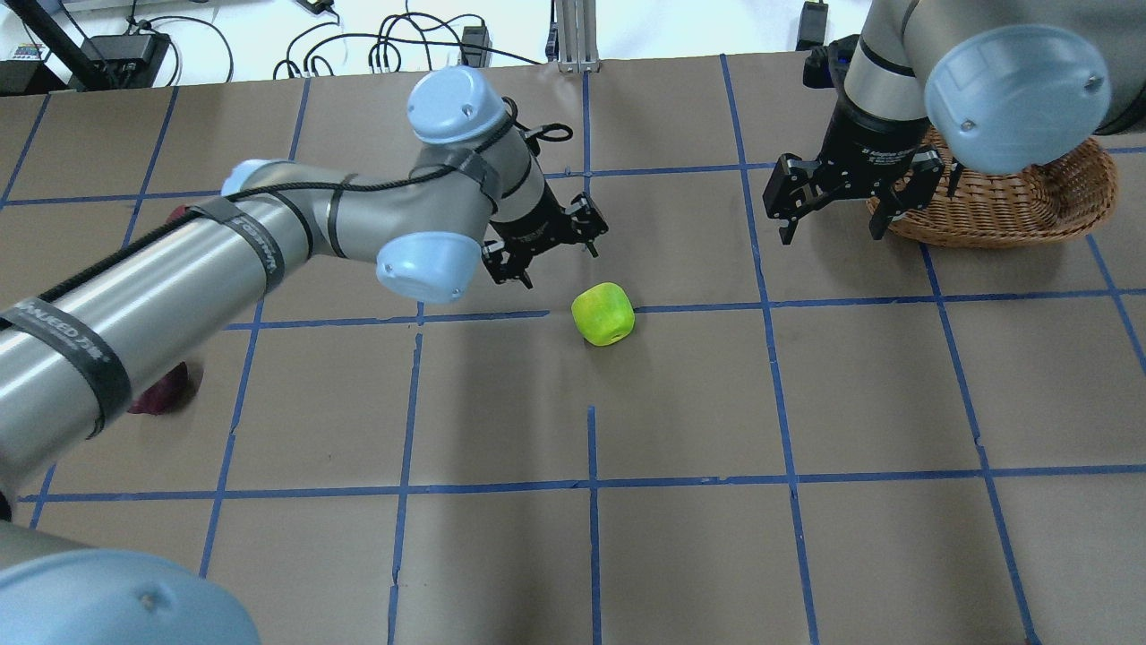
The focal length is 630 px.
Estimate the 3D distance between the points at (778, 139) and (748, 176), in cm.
9.2
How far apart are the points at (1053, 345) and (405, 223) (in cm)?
84.6
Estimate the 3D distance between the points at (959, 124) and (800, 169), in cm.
22.0
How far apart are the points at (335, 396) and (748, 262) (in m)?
0.609
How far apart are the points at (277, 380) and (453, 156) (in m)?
0.524
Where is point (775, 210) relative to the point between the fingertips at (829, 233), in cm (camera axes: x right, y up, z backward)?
-7.1, 1.4, 4.9
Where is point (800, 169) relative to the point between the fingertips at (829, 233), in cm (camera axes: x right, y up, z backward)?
-5.9, 4.5, 8.3
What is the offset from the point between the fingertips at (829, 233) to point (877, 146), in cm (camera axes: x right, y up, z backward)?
-2.0, 4.9, 14.4
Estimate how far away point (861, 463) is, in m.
0.776
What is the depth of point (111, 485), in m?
0.820
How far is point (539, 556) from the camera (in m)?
0.752
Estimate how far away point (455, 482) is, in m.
0.797
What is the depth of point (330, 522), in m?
0.782
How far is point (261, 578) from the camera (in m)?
0.765
